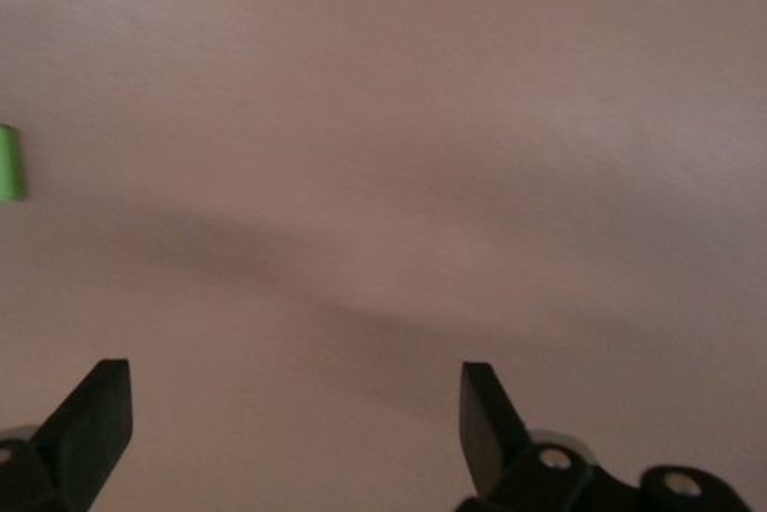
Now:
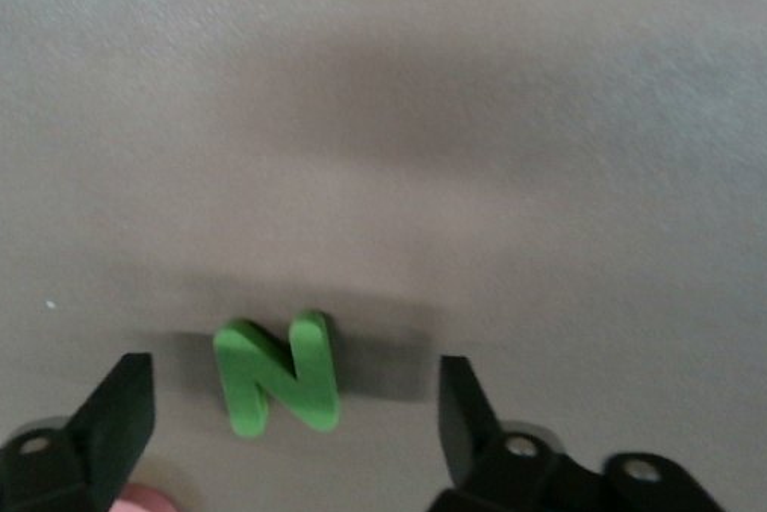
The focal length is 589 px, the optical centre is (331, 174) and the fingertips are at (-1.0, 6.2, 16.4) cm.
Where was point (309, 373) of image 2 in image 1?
out of view
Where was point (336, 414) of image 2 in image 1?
[13, 189]
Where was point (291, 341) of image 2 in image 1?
out of view
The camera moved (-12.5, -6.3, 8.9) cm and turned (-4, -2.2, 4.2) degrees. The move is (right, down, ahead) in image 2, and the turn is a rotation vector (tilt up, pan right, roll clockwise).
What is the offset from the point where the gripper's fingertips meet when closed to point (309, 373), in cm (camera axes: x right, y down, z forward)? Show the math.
Match in image 1: out of view, so can't triangulate
Depth ≈ 15.4 cm
Right of the camera = (x − centre x) × depth / focal length = (309 − 331) × 15.4 / 589 = -0.6 cm
Down from the camera = (y − centre y) × depth / focal length = (373 − 174) × 15.4 / 589 = 5.2 cm
Offset = (right, down, depth) − fingertips = (-0.6, 5.2, 15.4) − (-1.0, 6.2, 16.4) = (0.4, -1.0, -1.0) cm
If I closed now, would that point be between the fingertips? maybe
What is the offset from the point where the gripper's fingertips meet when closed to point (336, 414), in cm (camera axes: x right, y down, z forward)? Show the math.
Match in image 1: (13, 189)
Lens distortion: small
Corrected for the turn = (13, 189) rotated by (4, 2.2, -4.2) degrees = (42, 170)
Parallax in x = 42 − 336 = -294 px
Pixels from centre = 42 − 331 = -289 px
Depth = (focal length × move right − pixels from centre × move ahead) / parallax = (589 × (-12.5) − (-289) × 8.9) / (-294) = (-7362.5 − (-2572.1)) / (-294) = -4790.4 / (-294) = 16.3 cm
Right of the camera = (x − centre x) × depth / focal length = (336 − 331) × 16.3 / 589 = 0.1 cm
Down from the camera = (y − centre y) × depth / focal length = (414 − 174) × 16.3 / 589 = 6.6 cm
Offset = (right, down, depth) − fingertips = (0.1, 6.6, 16.3) − (-1.0, 6.2, 16.4) = (1.1, 0.4, -0.1) cm
If I closed now, would that point be between the fingertips? yes
